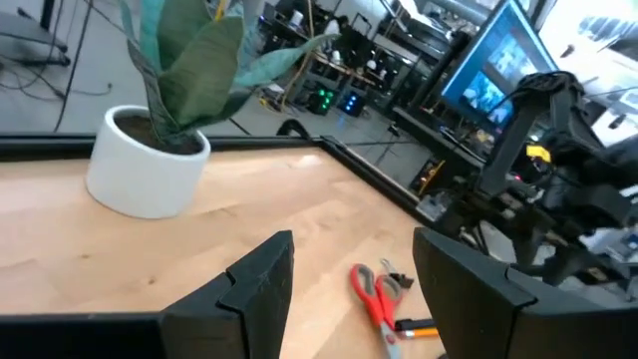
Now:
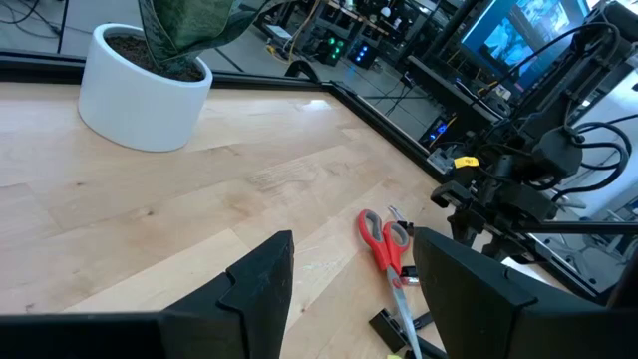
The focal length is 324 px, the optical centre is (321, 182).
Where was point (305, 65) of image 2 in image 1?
[296, 123]
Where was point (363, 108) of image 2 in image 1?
[353, 161]
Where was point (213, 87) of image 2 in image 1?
[211, 153]
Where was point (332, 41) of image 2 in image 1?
[322, 92]
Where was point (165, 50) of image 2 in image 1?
[168, 128]
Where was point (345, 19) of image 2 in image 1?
[333, 72]
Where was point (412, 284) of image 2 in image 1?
[408, 338]
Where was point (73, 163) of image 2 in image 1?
[79, 236]
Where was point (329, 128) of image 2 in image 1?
[321, 182]
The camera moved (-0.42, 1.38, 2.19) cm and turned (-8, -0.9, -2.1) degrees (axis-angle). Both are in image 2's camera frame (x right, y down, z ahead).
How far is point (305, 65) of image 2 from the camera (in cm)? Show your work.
In image 1: (296, 123)
Lens distortion: small
Without the rotation = (296, 123) rotated by (8, 0.9, 2.1) degrees = (303, 74)
Parallax in y = 74 − 65 = 9 px, too small to triangulate
Depth by eye ≈ 70.4 cm
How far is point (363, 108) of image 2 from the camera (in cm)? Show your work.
In image 1: (353, 161)
Lens distortion: small
Without the rotation = (353, 161) rotated by (8, 0.9, 2.1) degrees = (360, 116)
Parallax in y = 116 − 108 = 8 px, too small to triangulate
Depth by eye ≈ 75.9 cm
